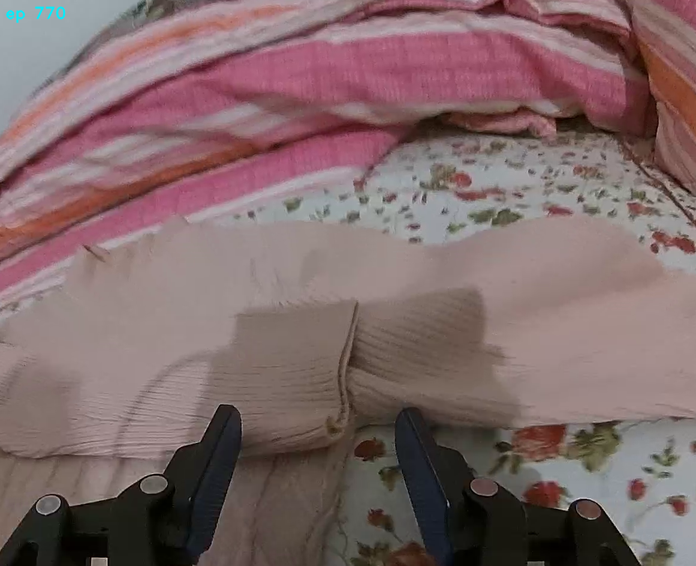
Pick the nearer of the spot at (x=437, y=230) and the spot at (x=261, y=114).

spot at (x=437, y=230)

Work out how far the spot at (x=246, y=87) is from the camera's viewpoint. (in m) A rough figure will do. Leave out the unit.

0.29

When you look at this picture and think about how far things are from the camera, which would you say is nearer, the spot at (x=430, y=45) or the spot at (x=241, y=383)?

spot at (x=241, y=383)

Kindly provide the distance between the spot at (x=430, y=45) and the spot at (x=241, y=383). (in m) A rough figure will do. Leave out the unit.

0.31

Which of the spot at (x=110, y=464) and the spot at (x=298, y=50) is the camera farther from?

spot at (x=298, y=50)

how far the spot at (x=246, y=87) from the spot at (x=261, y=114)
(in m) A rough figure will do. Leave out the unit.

0.03

